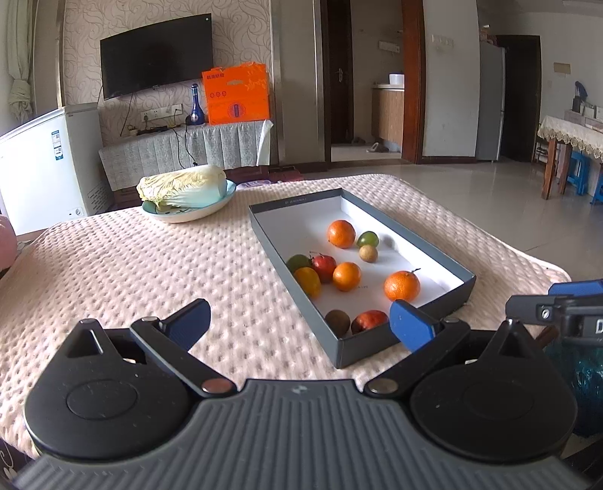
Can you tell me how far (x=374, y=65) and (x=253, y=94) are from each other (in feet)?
7.916

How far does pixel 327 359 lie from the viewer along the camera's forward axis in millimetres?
237

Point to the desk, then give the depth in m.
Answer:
(124, 260), 0.395 m

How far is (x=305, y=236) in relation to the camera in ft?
1.414

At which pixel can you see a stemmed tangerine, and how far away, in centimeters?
[401, 285], 27.7 centimeters

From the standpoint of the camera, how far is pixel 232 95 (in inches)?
63.27

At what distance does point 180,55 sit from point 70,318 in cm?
210.6

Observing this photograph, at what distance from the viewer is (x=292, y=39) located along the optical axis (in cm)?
182.8

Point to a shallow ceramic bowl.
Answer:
(189, 215)

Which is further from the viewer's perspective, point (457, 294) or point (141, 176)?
point (141, 176)

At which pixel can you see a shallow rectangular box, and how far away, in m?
(431,250), 0.319 m

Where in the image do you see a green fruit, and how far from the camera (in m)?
[368, 238], 0.374 m

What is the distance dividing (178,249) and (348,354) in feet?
1.056

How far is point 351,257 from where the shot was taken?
0.378 meters

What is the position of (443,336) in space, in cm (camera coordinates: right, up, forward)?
(4.8, -3.4, 8.2)

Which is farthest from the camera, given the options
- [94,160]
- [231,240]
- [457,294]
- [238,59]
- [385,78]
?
[385,78]

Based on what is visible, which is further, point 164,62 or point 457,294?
point 164,62

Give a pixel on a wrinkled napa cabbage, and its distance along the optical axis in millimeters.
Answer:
(183,187), 510 millimeters

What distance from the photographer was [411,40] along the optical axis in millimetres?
2065

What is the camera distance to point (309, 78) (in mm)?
2009

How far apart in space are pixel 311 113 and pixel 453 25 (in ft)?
6.093

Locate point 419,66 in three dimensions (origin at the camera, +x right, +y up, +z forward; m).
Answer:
(1.116, 1.587, 2.114)

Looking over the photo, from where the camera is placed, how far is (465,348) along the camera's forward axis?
78 millimetres
